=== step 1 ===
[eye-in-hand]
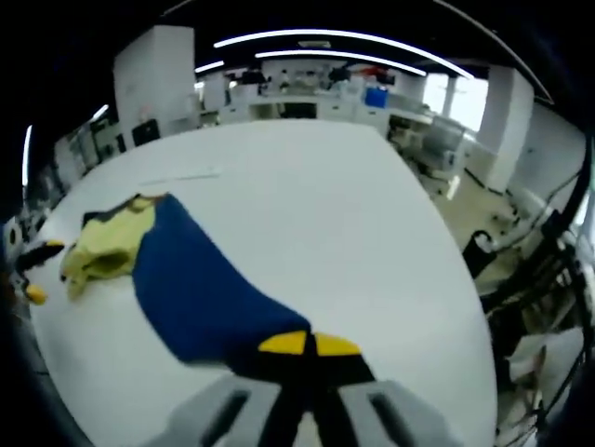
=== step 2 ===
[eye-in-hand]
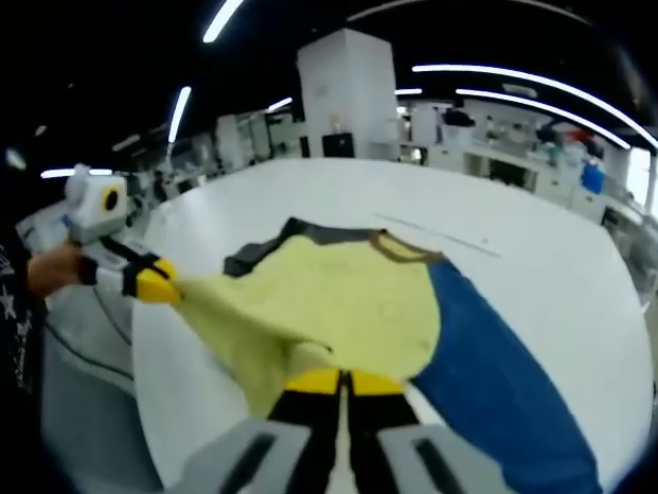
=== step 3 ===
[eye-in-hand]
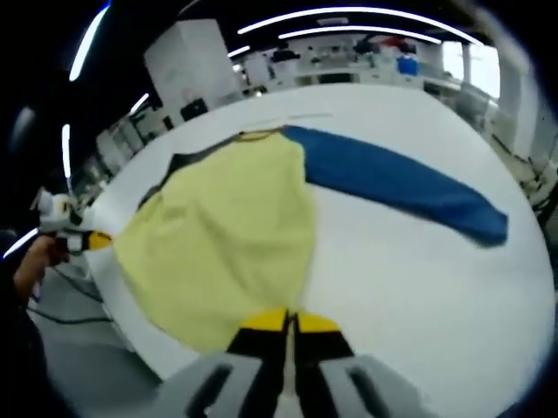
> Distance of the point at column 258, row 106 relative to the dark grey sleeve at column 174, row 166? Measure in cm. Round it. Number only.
49
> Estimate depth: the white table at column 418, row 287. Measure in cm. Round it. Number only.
11
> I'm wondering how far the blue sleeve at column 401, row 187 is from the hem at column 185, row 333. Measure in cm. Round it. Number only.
28
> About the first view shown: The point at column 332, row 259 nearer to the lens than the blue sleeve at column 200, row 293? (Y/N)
N
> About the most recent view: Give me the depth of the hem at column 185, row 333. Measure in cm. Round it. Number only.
13
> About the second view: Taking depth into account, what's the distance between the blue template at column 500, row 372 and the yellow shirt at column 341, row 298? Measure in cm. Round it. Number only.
21
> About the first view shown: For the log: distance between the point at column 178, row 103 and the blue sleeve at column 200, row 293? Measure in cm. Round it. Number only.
287
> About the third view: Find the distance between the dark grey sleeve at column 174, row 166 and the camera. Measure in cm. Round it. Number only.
37
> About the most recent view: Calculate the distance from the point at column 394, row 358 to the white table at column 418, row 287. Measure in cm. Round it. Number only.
6
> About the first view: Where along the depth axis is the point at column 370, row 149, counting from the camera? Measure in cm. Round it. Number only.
52
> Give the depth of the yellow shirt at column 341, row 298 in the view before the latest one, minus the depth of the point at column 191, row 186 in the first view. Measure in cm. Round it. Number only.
-8
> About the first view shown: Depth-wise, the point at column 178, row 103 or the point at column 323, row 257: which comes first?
point at column 323, row 257
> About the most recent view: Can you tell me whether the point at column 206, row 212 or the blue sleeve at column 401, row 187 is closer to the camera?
blue sleeve at column 401, row 187
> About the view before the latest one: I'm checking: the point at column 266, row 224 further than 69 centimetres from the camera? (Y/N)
N
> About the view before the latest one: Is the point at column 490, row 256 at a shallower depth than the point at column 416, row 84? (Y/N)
Y
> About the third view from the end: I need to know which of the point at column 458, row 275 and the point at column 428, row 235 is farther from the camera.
point at column 428, row 235
